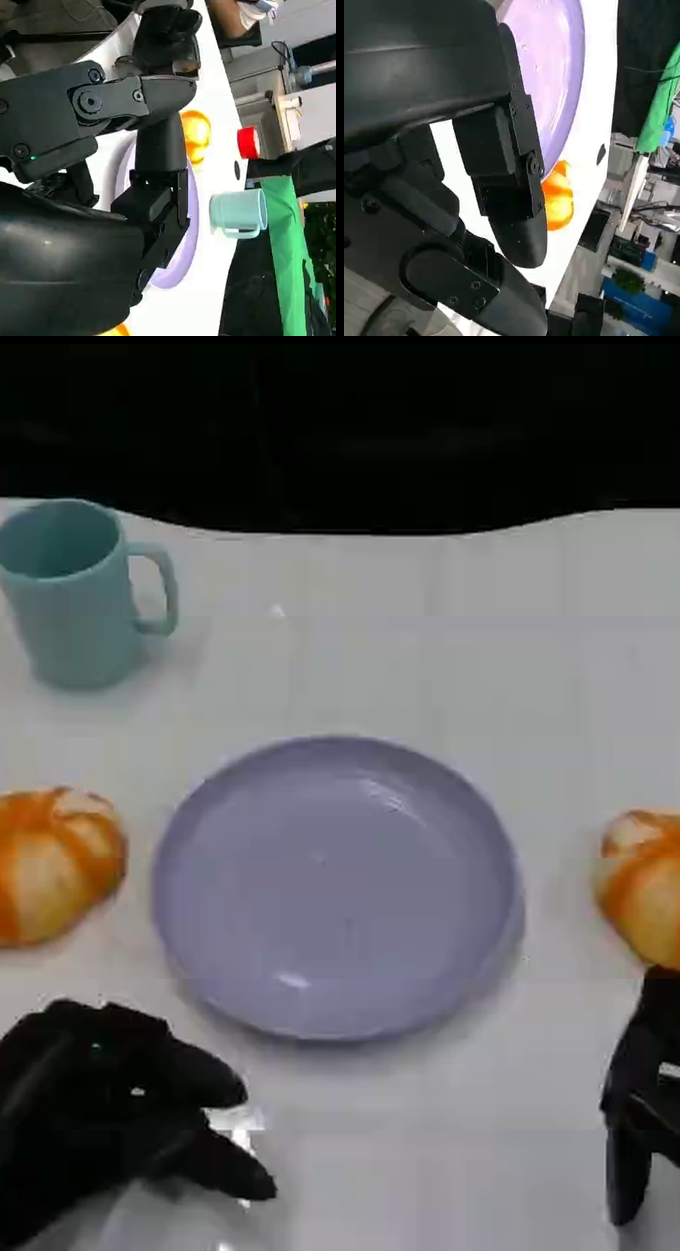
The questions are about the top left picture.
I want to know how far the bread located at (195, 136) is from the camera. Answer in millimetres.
The bread located at (195, 136) appears at a camera distance of 438 millimetres.
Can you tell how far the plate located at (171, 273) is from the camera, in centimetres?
The z-distance from the camera to the plate located at (171, 273) is 34.1 centimetres.
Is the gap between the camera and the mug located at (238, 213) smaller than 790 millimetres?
yep
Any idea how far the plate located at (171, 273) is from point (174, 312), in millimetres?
Straight-line distance, the plate located at (171, 273) to point (174, 312): 72 millimetres.
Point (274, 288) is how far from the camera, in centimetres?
Point (274, 288) has a depth from the camera of 83.3 centimetres.
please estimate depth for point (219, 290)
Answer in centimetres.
In camera coordinates, point (219, 290) has a depth of 52.8 centimetres.
